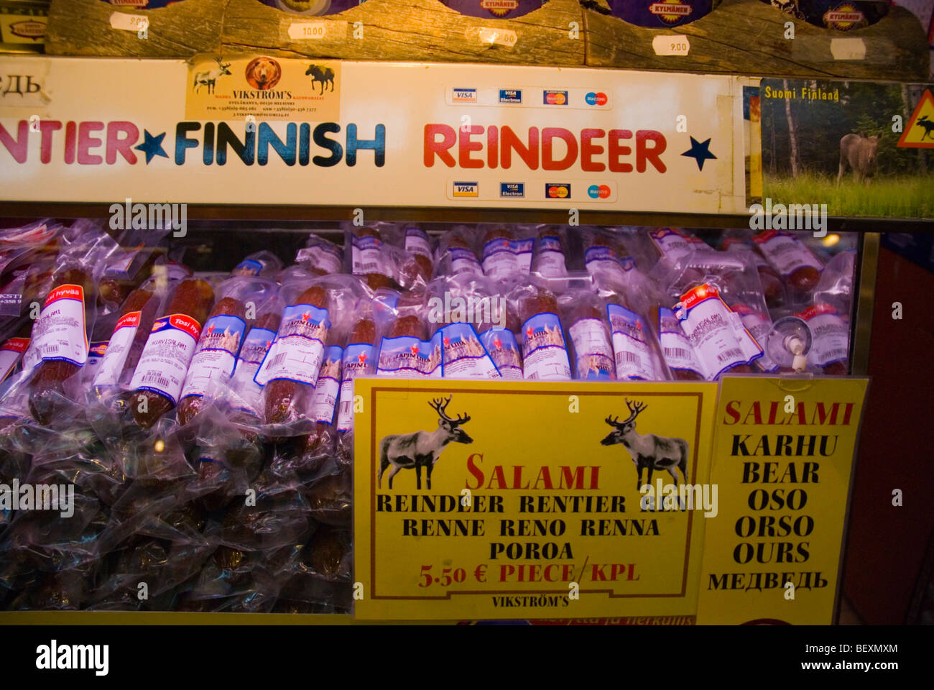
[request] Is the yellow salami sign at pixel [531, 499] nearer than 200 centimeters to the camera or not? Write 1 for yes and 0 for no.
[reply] 1
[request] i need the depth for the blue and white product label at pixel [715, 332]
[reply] 79.5 centimeters
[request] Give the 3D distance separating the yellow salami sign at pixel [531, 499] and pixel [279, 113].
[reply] 41.3 centimeters
